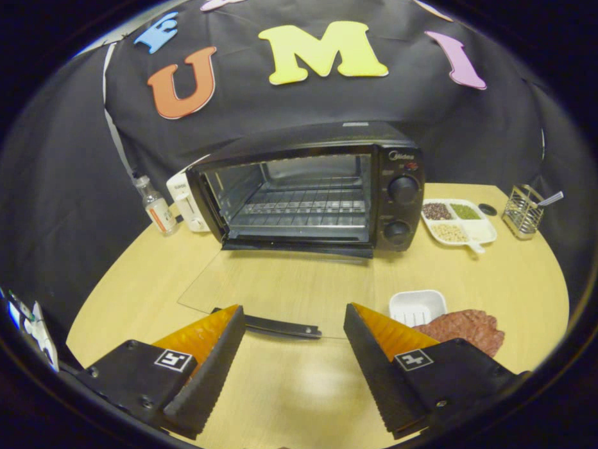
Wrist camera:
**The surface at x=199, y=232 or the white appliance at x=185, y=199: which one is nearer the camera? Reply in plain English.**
Out of the surface at x=199, y=232 and the white appliance at x=185, y=199, closest to the camera is the white appliance at x=185, y=199.

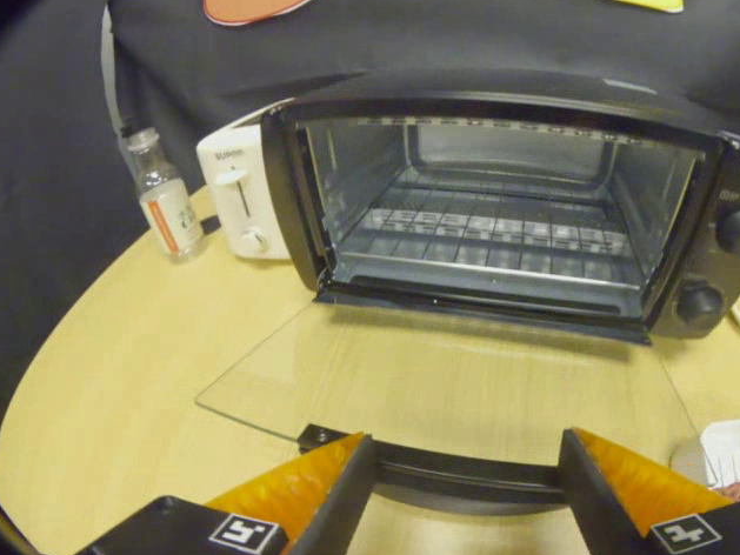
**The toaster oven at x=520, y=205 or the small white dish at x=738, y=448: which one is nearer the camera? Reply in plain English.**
Out of the toaster oven at x=520, y=205 and the small white dish at x=738, y=448, closest to the camera is the small white dish.

